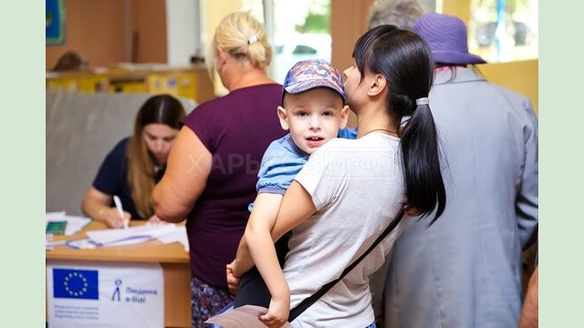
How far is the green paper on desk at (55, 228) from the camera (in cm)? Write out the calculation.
Opposite edges: (45, 227), (66, 227)
Real span ≈ 9.5 cm
Span in the image = 66 - 45 = 21 px
Focal length ≈ 700 px
Depth = focal length × real span / span in the image = 700 × 9.5 / 21 = 316.7 cm
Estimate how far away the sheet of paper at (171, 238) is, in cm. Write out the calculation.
Opposite edges: (157, 238), (188, 238)
Real span ≈ 13.6 cm
Span in the image = 188 - 157 = 31 px
Depth = focal length × real span / span in the image = 700 × 13.6 / 31 = 307.1 cm
